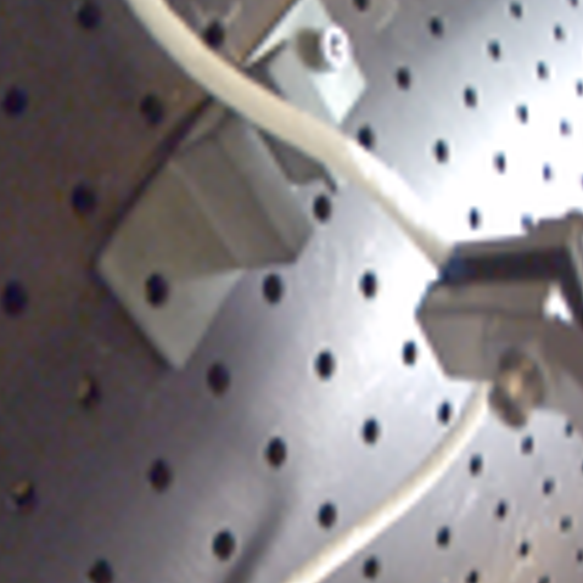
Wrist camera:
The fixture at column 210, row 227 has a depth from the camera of 0.150 m.
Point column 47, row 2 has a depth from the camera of 0.129 m.
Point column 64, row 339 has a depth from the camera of 0.133 m.
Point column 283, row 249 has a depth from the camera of 0.135 m.
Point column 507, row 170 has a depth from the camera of 0.225 m.
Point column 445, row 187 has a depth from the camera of 0.204 m.
